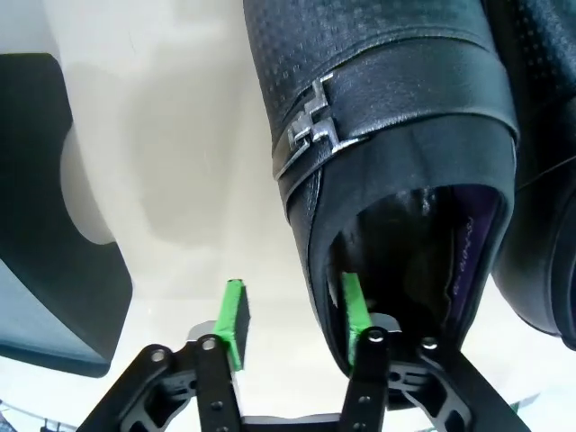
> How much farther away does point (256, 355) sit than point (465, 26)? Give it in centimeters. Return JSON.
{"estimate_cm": 18.5}
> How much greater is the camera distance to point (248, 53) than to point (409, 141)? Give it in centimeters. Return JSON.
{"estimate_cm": 7.0}
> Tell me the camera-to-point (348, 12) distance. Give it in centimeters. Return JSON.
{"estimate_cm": 7.7}
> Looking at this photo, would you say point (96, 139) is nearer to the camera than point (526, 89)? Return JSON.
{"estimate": false}
